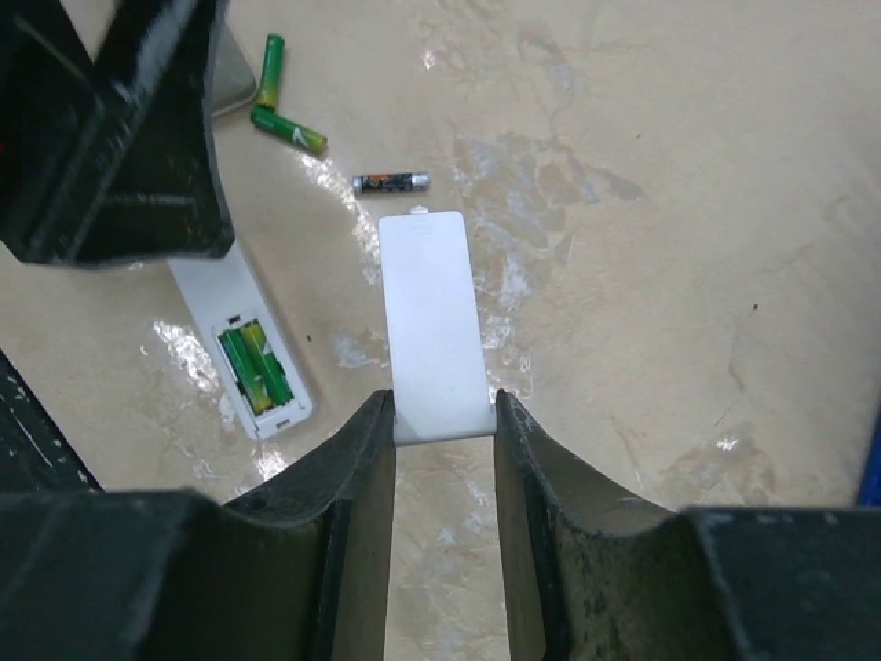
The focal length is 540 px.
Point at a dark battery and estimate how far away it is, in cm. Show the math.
Position in the image: (405, 182)
Edges: (352, 185), (429, 181)
Size in the image = sqrt((429 - 352)**2 + (185 - 181)**2) = 77 px
Physical size ~ 4.3 cm
Depth = focal length * physical size / size in the image = 540 * 4.3 / 77 = 30.2 cm
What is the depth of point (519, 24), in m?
0.332
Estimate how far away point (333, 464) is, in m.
0.092
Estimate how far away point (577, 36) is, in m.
0.335
